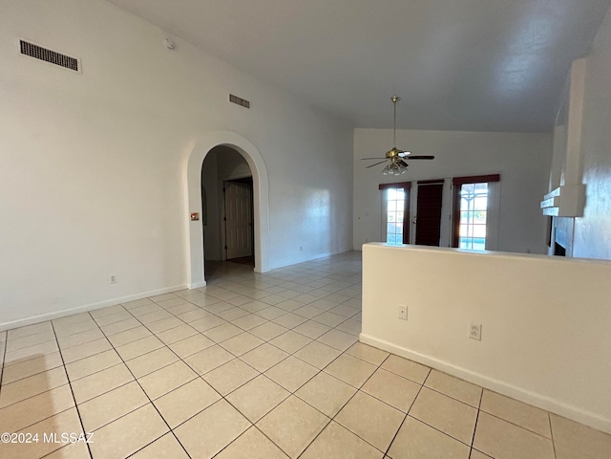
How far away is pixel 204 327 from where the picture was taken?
2.67m

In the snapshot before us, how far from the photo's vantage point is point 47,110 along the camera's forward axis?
108 inches

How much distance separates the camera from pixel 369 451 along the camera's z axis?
126 centimetres

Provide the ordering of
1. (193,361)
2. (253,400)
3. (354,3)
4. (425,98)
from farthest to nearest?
(425,98), (354,3), (193,361), (253,400)

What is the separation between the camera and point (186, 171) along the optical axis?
3836 millimetres

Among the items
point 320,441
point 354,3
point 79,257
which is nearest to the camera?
point 320,441

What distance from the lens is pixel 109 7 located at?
3084 mm

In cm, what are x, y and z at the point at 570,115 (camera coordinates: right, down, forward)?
(296, -128, 280)

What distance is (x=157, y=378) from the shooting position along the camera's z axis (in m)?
1.85

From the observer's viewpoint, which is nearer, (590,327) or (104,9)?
(590,327)

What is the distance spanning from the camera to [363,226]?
25.5ft

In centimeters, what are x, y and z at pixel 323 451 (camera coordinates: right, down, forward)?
(9, 112, 126)

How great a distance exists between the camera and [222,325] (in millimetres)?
2713

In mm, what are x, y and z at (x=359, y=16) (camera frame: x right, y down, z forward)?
(583, -2295, 2709)

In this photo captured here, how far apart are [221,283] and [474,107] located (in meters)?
5.35

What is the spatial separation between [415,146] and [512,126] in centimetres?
204

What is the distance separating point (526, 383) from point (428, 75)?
369 cm

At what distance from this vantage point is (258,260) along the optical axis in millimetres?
5090

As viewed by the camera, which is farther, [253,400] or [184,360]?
[184,360]

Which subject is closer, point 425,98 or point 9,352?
point 9,352

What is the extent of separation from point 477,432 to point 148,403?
6.43ft

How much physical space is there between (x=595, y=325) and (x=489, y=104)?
13.2 feet

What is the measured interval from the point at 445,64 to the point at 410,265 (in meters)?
2.80
